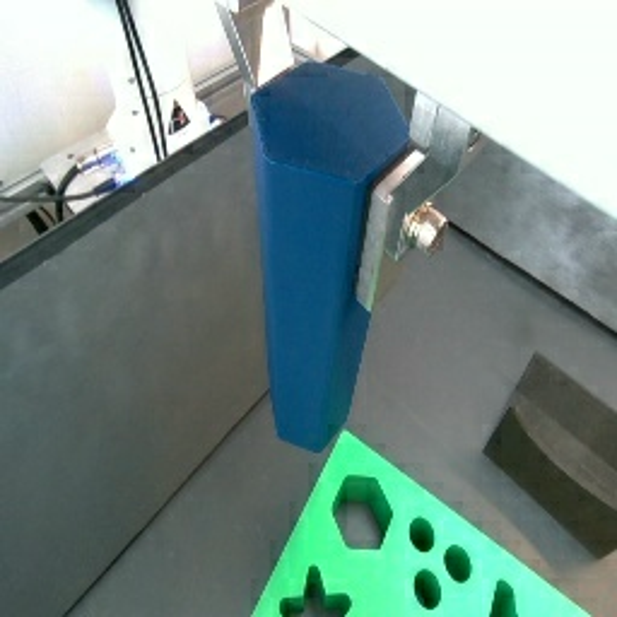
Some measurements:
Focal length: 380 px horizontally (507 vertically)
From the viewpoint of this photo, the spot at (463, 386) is 17.7 in away.
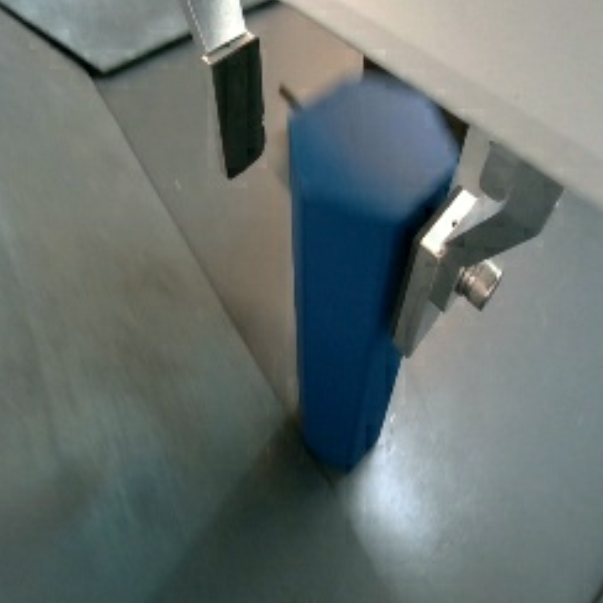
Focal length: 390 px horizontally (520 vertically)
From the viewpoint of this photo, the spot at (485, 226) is 3.7 in away.
